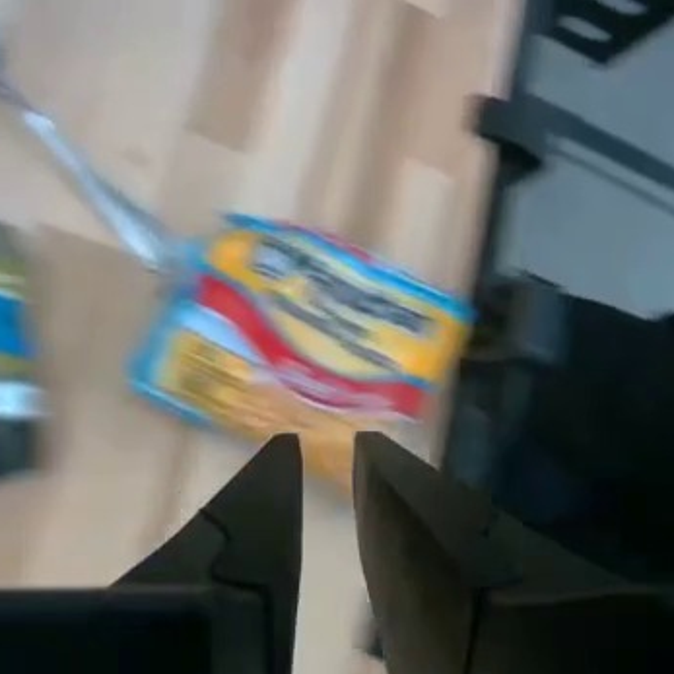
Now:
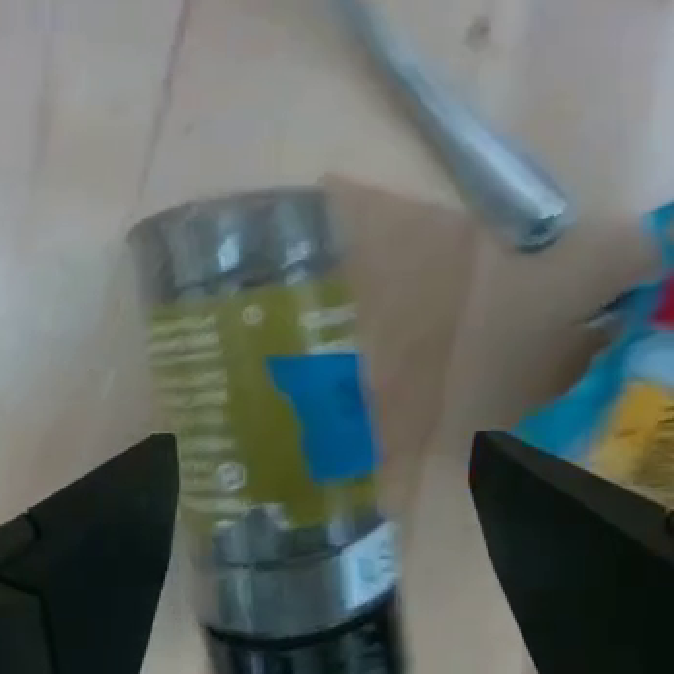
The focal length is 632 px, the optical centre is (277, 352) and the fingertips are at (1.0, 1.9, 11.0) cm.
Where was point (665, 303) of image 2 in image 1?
[196, 291]
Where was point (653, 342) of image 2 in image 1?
[188, 310]
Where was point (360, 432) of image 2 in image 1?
[13, 335]
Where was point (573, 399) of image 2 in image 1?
[149, 339]
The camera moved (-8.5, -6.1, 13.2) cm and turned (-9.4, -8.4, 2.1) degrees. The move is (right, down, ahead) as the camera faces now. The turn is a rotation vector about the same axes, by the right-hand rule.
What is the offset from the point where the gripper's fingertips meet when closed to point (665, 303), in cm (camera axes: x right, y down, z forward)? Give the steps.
Same point in image 1: (196, 291)
Lens distortion: small
With the camera's turn undone = (196, 291) rotated by (9.4, 8.4, -2.1) degrees = (284, 186)
Shift in x = 284 - 665 = -381 px
Pixels from centre = 284 - 277 = 7 px
Depth = (focal length * move right - pixels from centre * move ahead) / shift = (632 * (-8.5) - 7 * 13.2) / (-381) = (-5372 - 92.4) / (-381) = -5464.4 / (-381) = 14.3 cm
Right of the camera = (x - centre x) * depth / focal length = (665 - 277) * 14.3 / 632 = 8.8 cm
Down from the camera = (y - centre y) * depth / focal length = (303 - 352) * 14.3 / 632 = -1.1 cm
From the fingertips = (right, down, depth) - fingertips = (8.8, -1.1, 14.3) - (1.0, 1.9, 11.0) = (7.8, -3.0, 3.3) cm
Would the fingertips close on that exact spot? no
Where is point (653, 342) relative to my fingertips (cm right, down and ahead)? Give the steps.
Same point in image 1: (188, 310)
Lens distortion: small
With the camera's turn undone = (188, 310) rotated by (9.4, 8.4, -2.1) degrees = (277, 206)
Shift in x = 277 - 653 = -376 px
Pixels from centre = 277 - 277 = 0 px
Depth = (focal length * move right - pixels from centre * move ahead) / shift = (632 * (-8.5) - 0 * 13.2) / (-376) = (-5372 - 0) / (-376) = -5372 / (-376) = 14.3 cm
Right of the camera = (x - centre x) * depth / focal length = (653 - 277) * 14.3 / 632 = 8.5 cm
Down from the camera = (y - centre y) * depth / focal length = (342 - 352) * 14.3 / 632 = -0.2 cm
From the fingertips = (right, down, depth) - fingertips = (8.5, -0.2, 14.3) - (1.0, 1.9, 11.0) = (7.5, -2.1, 3.3) cm
Would the fingertips close on that exact spot? no
